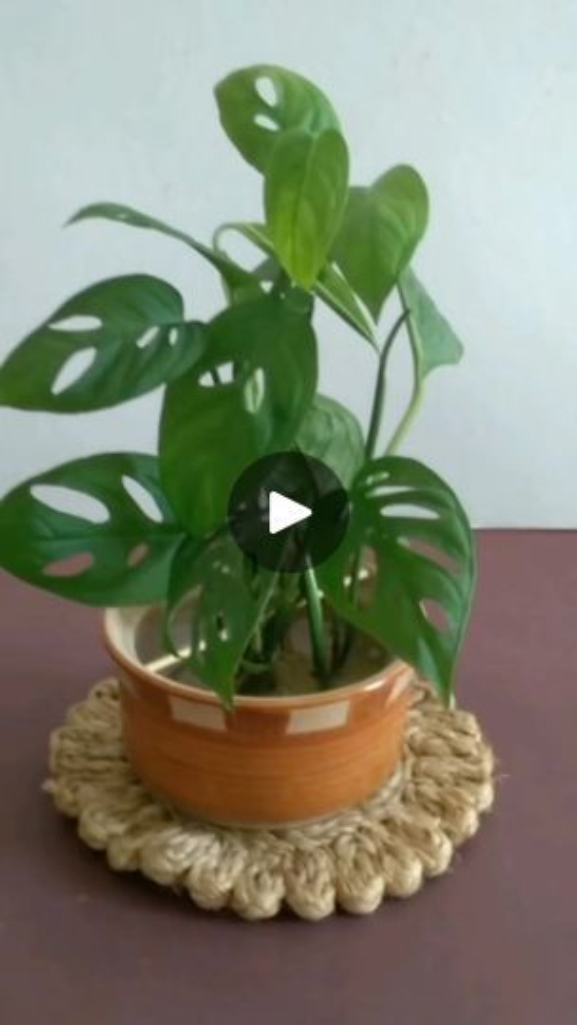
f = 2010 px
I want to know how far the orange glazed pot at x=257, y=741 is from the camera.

Approximately 37.6 inches.

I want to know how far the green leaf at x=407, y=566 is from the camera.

Approximately 35.8 inches.

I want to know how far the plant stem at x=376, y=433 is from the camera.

Approximately 38.0 inches.

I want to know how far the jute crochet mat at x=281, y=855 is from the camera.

Approximately 38.3 inches.

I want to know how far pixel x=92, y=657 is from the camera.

Approximately 45.8 inches.

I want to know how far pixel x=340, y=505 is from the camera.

Approximately 36.5 inches.

